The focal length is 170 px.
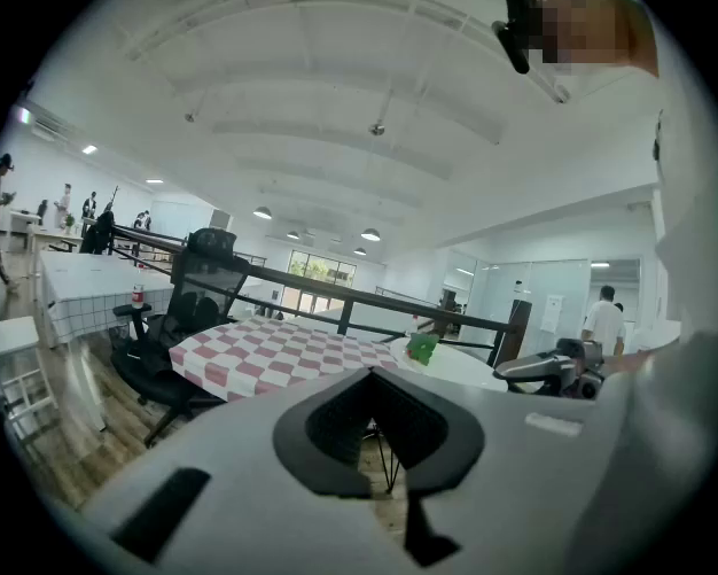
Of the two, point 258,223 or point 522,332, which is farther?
point 258,223

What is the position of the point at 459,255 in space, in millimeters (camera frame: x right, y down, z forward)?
(2669, -861, 4174)

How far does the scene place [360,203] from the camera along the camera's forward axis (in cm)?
502.2

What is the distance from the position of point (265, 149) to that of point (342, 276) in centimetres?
472.5

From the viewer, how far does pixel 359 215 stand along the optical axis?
5573 millimetres

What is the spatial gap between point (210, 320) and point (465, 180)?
4137 mm

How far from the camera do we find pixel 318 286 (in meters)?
1.142

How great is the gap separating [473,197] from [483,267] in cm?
240.0

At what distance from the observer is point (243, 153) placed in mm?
3399

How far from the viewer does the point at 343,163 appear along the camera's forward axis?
361.7cm

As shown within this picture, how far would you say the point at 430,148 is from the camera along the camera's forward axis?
8.806 ft

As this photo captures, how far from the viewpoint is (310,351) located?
77.2 centimetres

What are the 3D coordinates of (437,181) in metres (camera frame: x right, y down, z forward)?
(1.800, -2.453, 3.423)

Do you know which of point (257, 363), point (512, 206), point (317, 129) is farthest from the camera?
point (317, 129)

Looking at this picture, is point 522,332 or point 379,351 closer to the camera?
point 379,351

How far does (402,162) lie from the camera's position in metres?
3.167

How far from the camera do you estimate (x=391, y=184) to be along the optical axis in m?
3.976

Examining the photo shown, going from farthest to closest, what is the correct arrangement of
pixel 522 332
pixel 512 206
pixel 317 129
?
pixel 317 129
pixel 512 206
pixel 522 332

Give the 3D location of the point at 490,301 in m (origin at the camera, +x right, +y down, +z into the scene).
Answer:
(3.413, 0.361, 3.838)

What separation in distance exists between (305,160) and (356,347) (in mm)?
4636

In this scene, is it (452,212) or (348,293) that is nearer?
(348,293)

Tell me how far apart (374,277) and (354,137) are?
462.9cm

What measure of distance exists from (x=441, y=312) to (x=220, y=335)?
1.376 m
